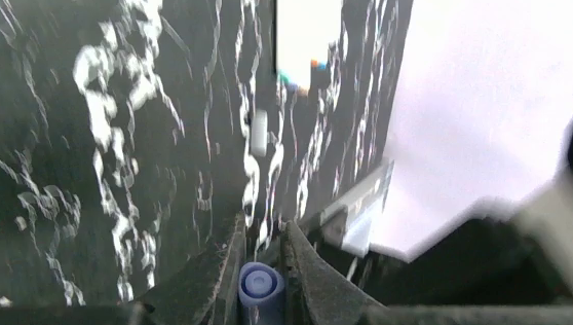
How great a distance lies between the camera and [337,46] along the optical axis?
0.46m

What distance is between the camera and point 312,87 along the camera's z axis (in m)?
0.44

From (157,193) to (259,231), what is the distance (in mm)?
160

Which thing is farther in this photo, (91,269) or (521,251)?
(91,269)

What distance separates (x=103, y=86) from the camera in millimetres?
227

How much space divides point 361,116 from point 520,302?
448mm

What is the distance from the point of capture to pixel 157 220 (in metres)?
0.29

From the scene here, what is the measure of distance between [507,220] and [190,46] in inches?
7.99

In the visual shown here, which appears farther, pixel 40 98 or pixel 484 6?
pixel 484 6

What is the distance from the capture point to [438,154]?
2.386ft

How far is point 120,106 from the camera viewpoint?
24.1cm

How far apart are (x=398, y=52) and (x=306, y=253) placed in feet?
1.92

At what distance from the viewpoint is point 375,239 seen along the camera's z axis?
0.83 meters

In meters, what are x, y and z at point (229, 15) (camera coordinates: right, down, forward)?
(-0.039, -0.098, 0.299)

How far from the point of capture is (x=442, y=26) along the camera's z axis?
0.67 m

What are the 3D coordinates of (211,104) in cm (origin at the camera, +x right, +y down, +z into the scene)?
(-5.3, -4.0, 30.9)

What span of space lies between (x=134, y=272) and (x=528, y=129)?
1.921 feet

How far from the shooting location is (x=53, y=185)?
0.22 m

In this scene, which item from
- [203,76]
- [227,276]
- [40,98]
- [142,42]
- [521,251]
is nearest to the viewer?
[227,276]

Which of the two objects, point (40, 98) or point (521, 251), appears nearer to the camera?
point (521, 251)

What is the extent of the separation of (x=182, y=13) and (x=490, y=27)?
1.699 feet

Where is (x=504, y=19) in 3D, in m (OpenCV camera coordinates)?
(0.299, -0.197, 0.622)

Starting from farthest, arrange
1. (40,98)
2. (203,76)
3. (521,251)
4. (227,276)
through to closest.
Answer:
(203,76)
(40,98)
(521,251)
(227,276)
